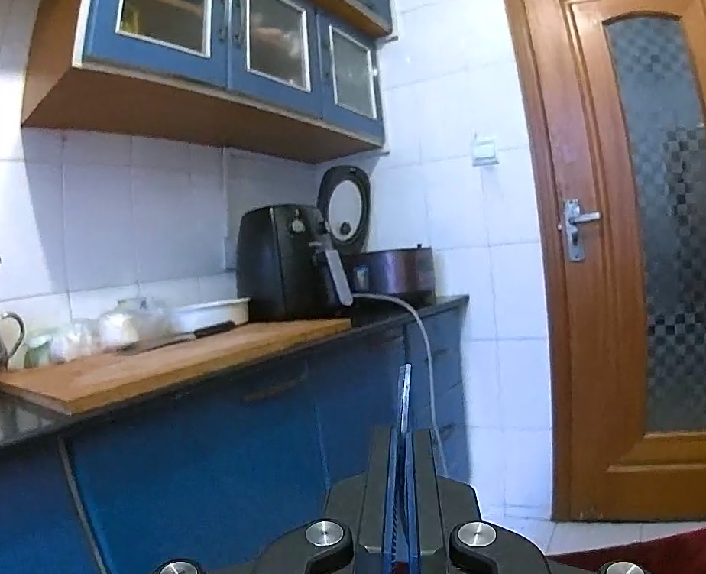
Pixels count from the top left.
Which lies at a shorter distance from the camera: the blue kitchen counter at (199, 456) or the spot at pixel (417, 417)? The blue kitchen counter at (199, 456).
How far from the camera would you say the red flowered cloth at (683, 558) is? Roughly 12.5 inches.
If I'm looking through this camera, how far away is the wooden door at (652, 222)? Roughly 44.5 inches.
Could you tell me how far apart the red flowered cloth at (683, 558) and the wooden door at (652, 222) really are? Roughly 42.2 inches.
